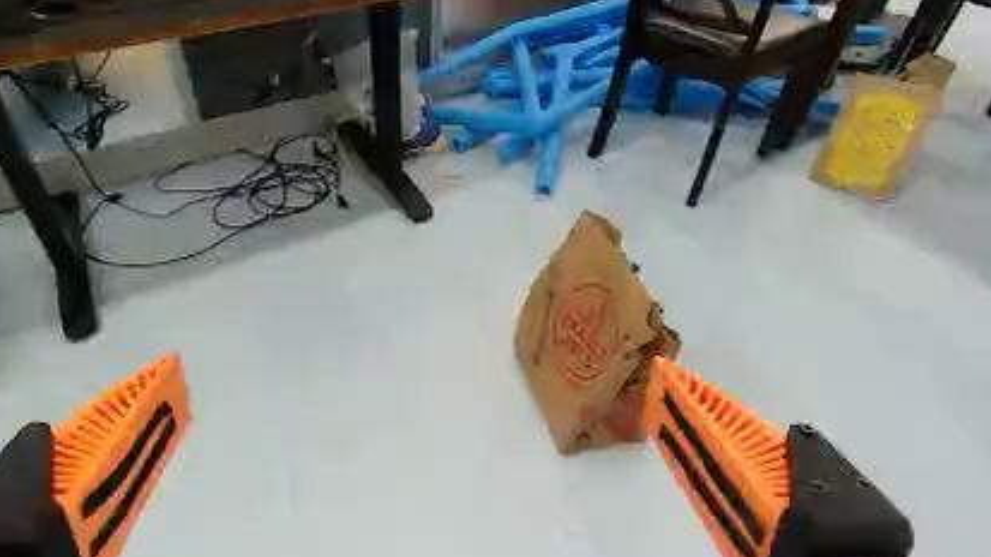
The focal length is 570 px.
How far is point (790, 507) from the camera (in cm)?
11.6
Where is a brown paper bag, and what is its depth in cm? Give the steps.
Position in the image: (591, 334)
Edges: (550, 257), (641, 437)
Size in the image = √((641 - 550)² + (437 - 257)²) = 202 px
True size ≈ 39.3 cm
Depth = focal length · true size / size in the image = 570 · 39.3 / 202 = 110.9 cm
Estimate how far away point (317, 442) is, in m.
1.103
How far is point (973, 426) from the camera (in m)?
1.157
